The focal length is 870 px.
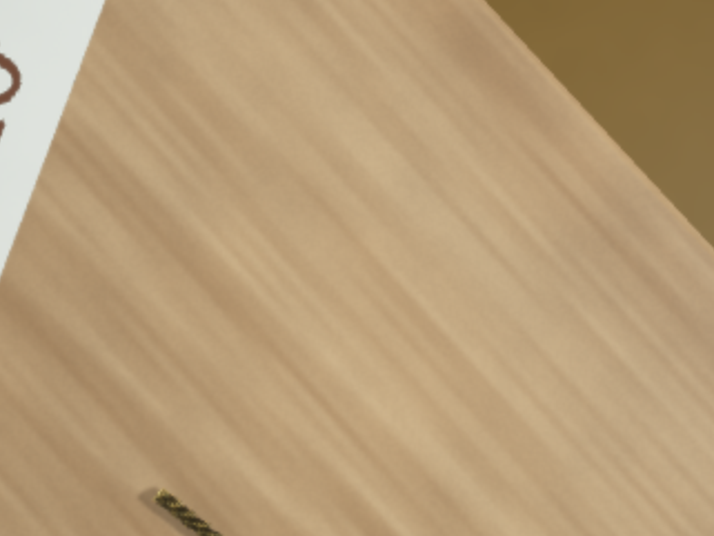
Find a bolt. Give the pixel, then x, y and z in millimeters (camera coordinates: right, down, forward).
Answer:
[207, 534], at (-26, 47, 158)

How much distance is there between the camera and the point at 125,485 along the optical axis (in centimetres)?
16.3

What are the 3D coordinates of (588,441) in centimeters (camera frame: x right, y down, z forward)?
(4.3, 3.2, 15.7)

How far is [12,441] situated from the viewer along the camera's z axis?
16.6 centimetres

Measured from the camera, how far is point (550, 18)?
0.933 m

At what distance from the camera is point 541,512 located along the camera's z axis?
0.157m

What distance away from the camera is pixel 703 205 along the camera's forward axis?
2.964 ft

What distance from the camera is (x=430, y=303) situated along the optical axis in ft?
0.529

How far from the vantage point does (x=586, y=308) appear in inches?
6.25

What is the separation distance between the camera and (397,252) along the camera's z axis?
0.534 ft
